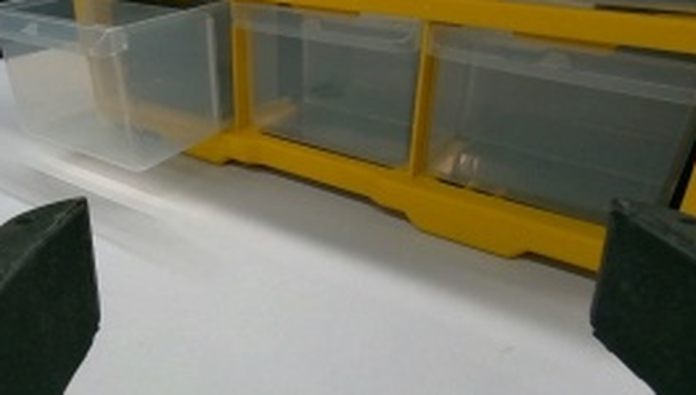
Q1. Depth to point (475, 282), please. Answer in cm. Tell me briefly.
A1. The estimated depth of point (475, 282) from the camera is 27.4cm.

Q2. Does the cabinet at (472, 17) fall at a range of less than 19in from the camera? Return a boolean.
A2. true

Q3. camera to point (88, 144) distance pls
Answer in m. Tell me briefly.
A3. From where the picture was taken, point (88, 144) is about 0.320m away.

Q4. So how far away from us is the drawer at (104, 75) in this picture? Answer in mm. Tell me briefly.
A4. Along the camera's viewing axis, the drawer at (104, 75) is 284mm out.

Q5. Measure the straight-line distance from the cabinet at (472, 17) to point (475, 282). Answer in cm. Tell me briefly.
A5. distance from the cabinet at (472, 17) to point (475, 282) is roughly 12.0cm

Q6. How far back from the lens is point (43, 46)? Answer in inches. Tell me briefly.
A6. Point (43, 46) sits 11.3in from the camera.

